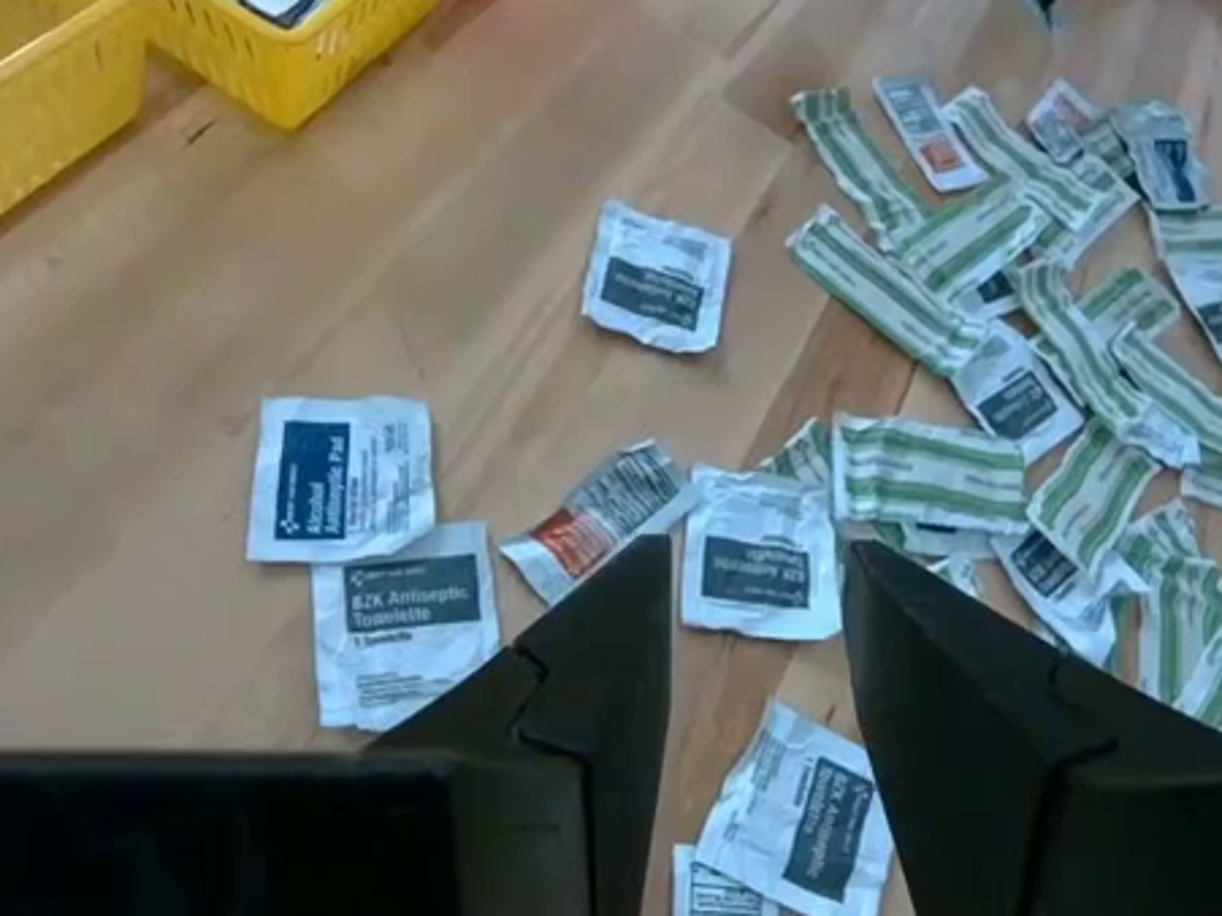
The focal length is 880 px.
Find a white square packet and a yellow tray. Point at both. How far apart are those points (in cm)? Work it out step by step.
White square packet: at (342, 497), depth ≈ 25.5 cm
Yellow tray: at (1, 28), depth ≈ 27.5 cm
Offset in the image plane ≈ 18.8 cm
Depth offset = 27.5 − 25.5 = 2.0 cm
Distance = √(offset in the image plane² + depth offset²) = √(18.8² + 2.0²) = 18.9 cm
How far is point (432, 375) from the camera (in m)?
0.28
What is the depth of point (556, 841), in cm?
4.9
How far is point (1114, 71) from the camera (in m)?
0.48
